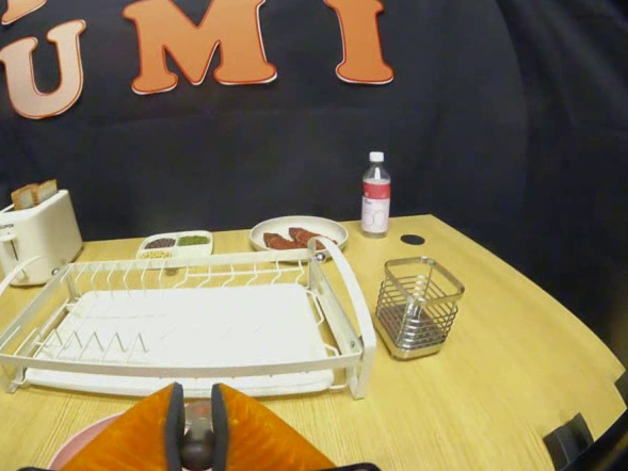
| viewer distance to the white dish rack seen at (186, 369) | 25.5 cm |
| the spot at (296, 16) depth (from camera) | 67.9 cm |
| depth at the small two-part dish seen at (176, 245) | 65.2 cm |
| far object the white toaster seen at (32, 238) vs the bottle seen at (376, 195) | the bottle |
